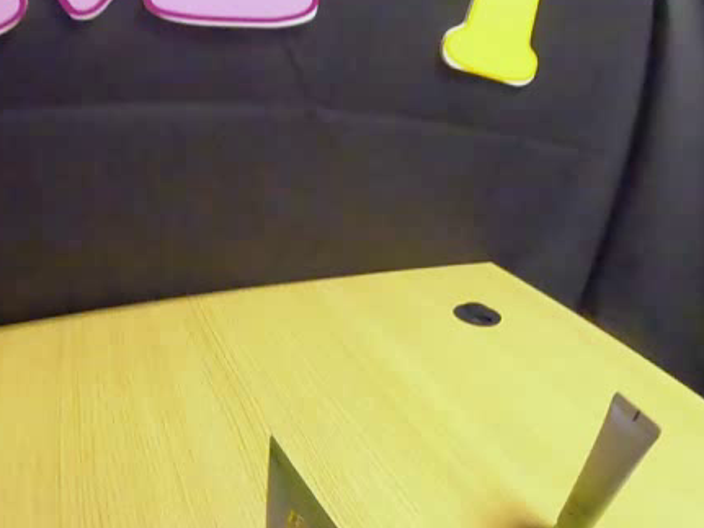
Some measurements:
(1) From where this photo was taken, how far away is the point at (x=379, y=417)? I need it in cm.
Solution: 38.5 cm
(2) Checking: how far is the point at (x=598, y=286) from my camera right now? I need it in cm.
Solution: 80.0 cm
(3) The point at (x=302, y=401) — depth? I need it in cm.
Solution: 39.6 cm
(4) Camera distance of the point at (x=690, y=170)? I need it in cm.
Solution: 65.3 cm
